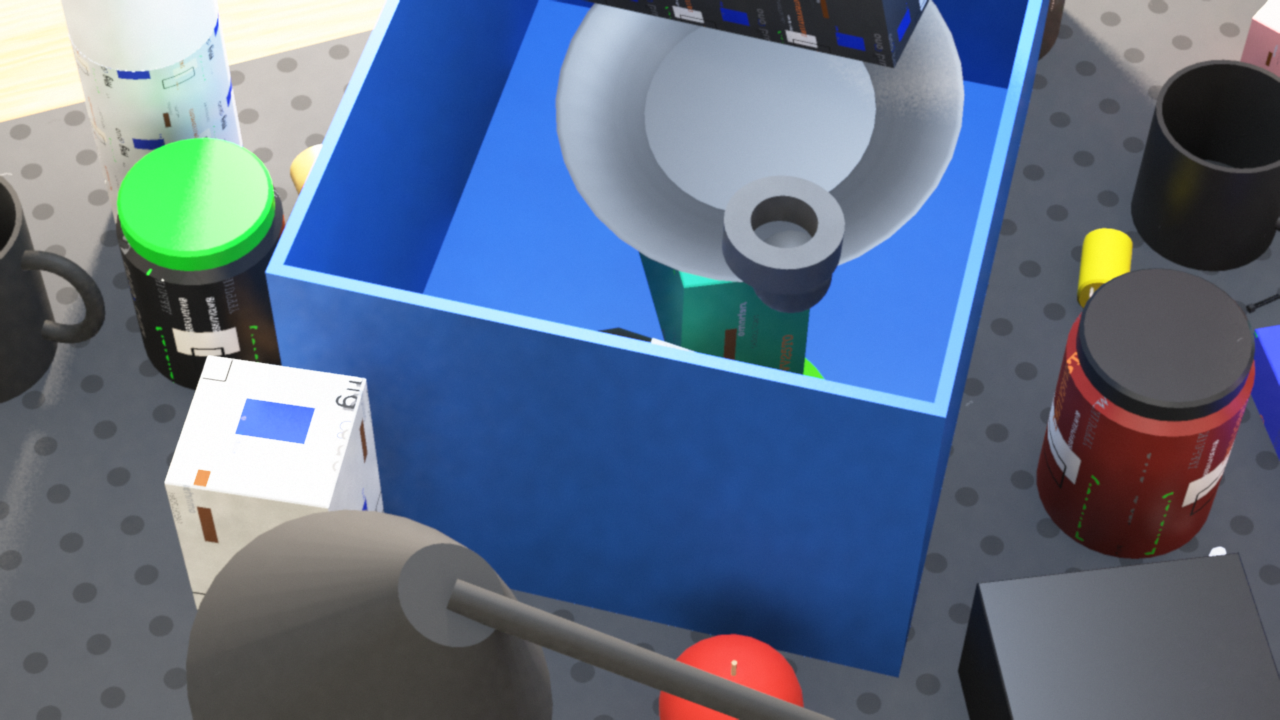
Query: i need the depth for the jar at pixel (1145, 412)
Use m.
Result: 1.18
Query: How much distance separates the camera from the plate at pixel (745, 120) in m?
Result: 1.30
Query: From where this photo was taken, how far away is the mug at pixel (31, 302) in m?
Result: 1.30
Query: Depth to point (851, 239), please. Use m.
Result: 1.25
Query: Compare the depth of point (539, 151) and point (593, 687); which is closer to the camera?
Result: point (593, 687)
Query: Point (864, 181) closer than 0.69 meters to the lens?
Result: no
